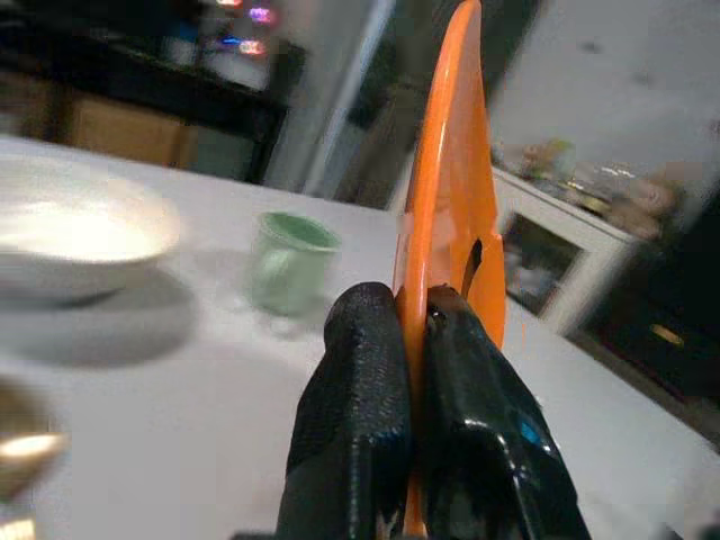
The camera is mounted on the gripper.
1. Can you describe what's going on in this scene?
A gripper with black fingers is holding a thin orange object above a white table. A pale bowl and a green cup sit on the table, with a shiny metallic item at the left edge. The blurry background shows a room with furniture and a few small coloured lights.
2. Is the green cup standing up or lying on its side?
The green cup is standing upright on the table.
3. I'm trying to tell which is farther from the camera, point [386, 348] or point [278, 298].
Point [278, 298] lies farther out.
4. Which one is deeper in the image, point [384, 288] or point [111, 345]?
Point [111, 345] lies farther out.
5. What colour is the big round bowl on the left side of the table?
White or cream
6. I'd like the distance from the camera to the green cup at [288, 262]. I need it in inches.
Approximately 17 inches.
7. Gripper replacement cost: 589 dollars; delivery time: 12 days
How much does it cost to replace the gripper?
589 dollars
